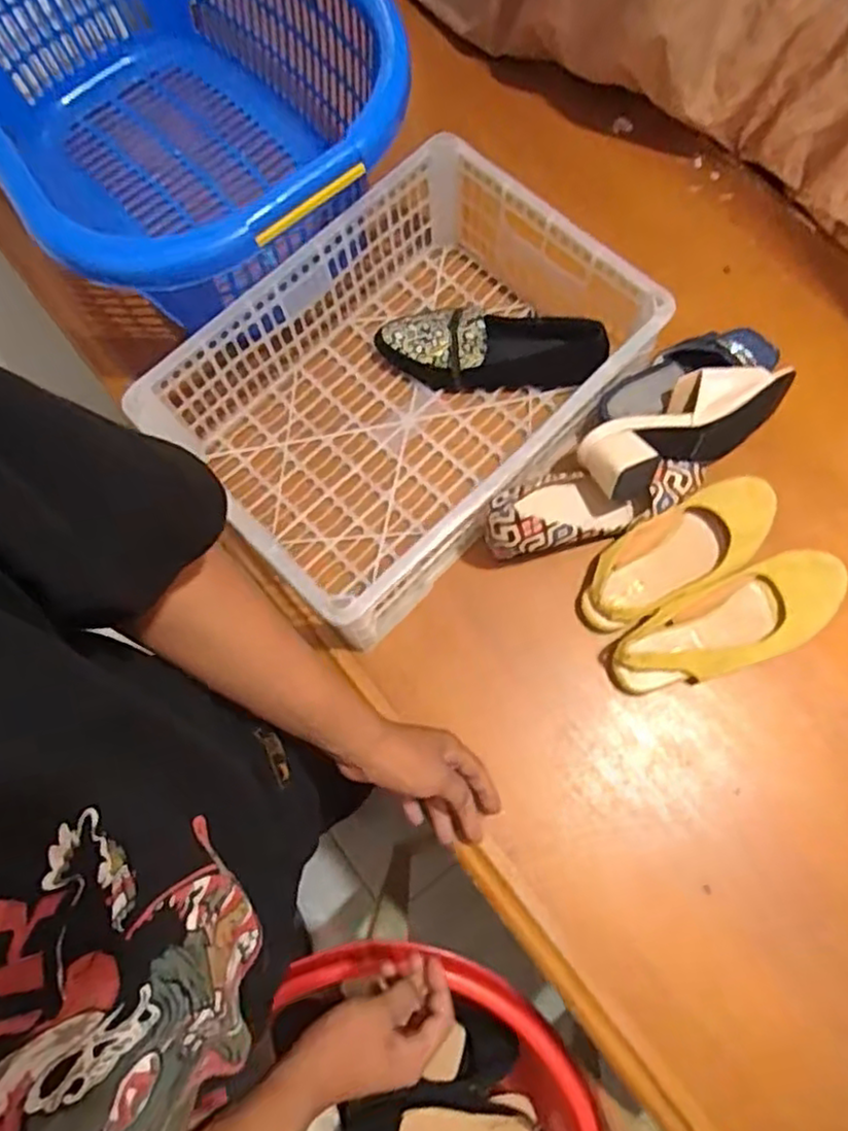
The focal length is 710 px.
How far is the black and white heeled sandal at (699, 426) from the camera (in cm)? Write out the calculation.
Edge pixels: (594, 484), (794, 370)
True size ~ 23.7 cm
Size in pixels = sqrt((794 - 594)**2 + (484 - 370)**2) = 230 px
Distance = focal length * true size / size in pixels = 710 * 23.7 / 230 = 73.2 cm
